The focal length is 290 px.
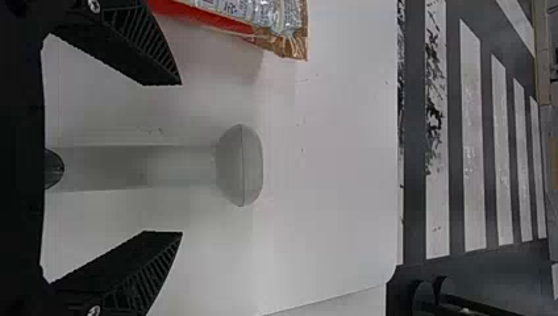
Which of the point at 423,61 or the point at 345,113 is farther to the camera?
the point at 423,61

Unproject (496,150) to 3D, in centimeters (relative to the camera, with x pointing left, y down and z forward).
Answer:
(-246.7, -7.0, 327.7)

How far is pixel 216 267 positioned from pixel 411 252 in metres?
1.99

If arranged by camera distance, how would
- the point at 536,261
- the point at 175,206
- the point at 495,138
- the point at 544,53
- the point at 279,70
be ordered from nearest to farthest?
the point at 175,206
the point at 279,70
the point at 495,138
the point at 536,261
the point at 544,53

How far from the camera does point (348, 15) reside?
0.42 m

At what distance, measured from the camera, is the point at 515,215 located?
3.59 meters

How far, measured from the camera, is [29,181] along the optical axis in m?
0.10

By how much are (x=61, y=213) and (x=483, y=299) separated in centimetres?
352.4

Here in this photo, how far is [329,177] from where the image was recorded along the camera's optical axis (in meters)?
0.38

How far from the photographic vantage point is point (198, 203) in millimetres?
265

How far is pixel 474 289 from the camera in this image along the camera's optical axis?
8.514 ft

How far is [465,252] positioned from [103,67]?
3035 millimetres

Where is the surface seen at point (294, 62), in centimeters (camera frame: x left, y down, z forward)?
(-1.3, -11.5, 34.9)

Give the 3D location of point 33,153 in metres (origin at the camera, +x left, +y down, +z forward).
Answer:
(0.091, -0.001, 0.103)

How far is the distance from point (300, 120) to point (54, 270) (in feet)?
0.88

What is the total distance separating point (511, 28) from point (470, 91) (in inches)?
87.34

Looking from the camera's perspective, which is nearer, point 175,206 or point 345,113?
point 175,206

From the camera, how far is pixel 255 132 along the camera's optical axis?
302 millimetres

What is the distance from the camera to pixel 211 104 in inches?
10.93

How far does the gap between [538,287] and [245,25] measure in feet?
18.50

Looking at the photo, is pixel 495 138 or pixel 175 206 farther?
pixel 495 138

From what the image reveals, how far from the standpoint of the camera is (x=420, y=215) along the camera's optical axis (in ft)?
6.74

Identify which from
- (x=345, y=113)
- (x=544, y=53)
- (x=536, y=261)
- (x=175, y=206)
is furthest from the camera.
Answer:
(x=544, y=53)
